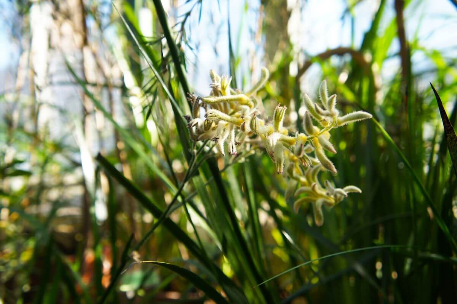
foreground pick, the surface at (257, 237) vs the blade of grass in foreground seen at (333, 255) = blade of grass in foreground seen at (333, 255)
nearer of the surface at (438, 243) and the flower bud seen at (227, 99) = flower bud seen at (227, 99)
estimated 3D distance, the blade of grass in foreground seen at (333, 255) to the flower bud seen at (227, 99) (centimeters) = 13.0
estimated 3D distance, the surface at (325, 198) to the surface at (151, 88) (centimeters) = 15.7
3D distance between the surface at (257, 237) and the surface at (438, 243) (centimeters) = 15.0
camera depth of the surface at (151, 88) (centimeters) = 40.2
